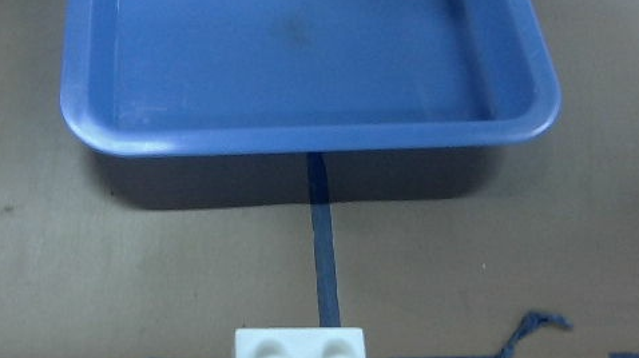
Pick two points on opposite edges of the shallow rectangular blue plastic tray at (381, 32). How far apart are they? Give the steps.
True size ~ 26.2 cm
Opposite edges: (67, 17), (534, 17)
Apparent size = 534 - 67 = 467 px
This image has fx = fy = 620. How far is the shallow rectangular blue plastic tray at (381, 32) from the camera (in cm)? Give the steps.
Depth = focal length * true size / apparent size = 620 * 26.2 / 467 = 34.8 cm
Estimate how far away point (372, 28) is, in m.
0.385
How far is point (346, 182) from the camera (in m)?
0.337
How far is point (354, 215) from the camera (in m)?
0.329
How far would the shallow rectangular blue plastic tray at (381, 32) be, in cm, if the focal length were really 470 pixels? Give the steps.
Depth = focal length * true size / apparent size = 470 * 26.2 / 467 = 26.4 cm
